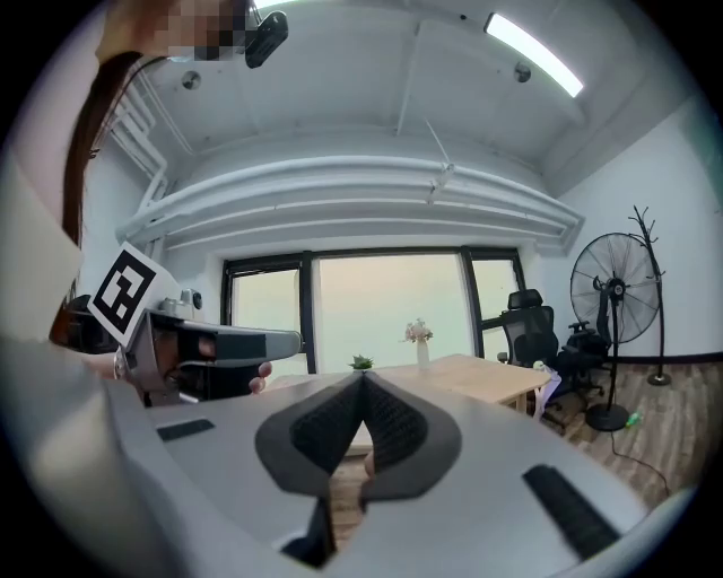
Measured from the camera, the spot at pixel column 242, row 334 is 0.12 m away.
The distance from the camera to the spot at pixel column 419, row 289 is 1.73 m.
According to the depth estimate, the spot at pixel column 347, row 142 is 1.42 m from the camera.
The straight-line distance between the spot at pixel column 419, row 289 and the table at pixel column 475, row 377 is 1.09 m.
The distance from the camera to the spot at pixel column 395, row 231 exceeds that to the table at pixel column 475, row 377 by 0.71 m.
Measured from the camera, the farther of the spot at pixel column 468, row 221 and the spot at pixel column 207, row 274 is the spot at pixel column 468, row 221.
